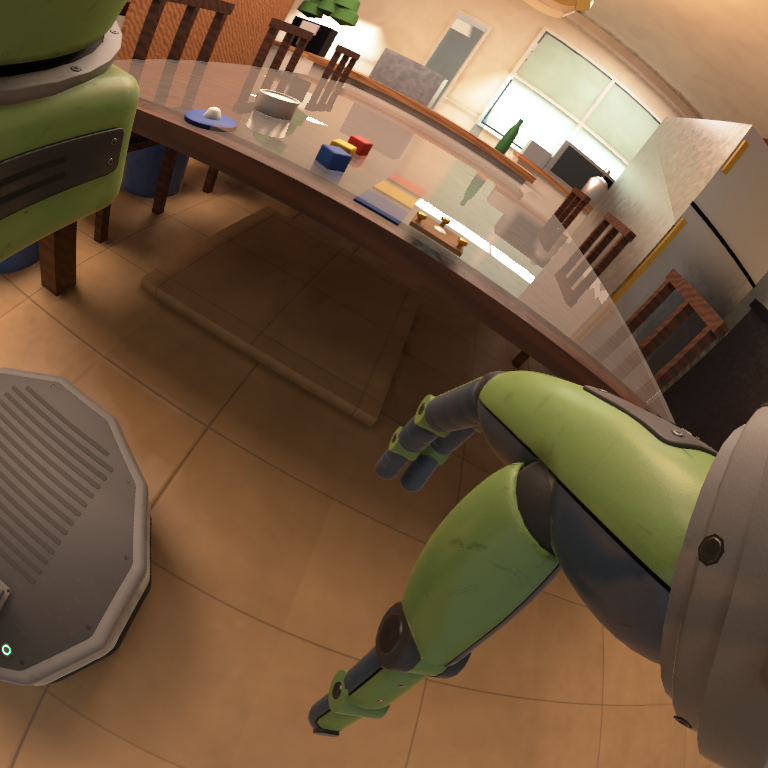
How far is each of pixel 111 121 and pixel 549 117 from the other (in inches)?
218.76

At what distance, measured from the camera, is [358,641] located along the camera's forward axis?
2.777 feet

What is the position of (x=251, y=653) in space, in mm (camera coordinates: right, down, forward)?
(-303, 617, 710)

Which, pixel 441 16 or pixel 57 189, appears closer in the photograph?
pixel 57 189

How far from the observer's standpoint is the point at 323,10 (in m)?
2.40

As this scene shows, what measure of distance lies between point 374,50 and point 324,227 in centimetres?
392.1

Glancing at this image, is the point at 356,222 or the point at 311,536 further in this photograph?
the point at 311,536

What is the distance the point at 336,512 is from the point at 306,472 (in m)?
0.15

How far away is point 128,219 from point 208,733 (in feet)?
6.26

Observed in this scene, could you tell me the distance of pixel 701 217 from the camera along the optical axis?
5.117ft

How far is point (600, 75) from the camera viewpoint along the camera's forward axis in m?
3.35

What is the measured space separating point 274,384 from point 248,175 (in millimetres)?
785

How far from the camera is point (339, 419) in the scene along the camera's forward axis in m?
1.31

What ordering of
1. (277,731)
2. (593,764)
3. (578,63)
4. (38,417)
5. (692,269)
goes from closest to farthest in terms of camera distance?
(38,417), (277,731), (593,764), (692,269), (578,63)

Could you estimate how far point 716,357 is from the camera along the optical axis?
1.80 metres

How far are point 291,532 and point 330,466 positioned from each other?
260 mm

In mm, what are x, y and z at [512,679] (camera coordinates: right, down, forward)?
(403, 926, 931)

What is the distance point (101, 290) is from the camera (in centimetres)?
111.6

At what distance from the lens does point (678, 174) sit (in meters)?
1.74

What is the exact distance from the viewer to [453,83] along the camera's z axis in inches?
156.49

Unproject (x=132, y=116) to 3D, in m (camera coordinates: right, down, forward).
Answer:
(-0.128, -0.136, 0.136)

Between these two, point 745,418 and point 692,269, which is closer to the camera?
point 745,418

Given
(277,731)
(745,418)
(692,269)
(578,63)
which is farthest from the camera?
(578,63)
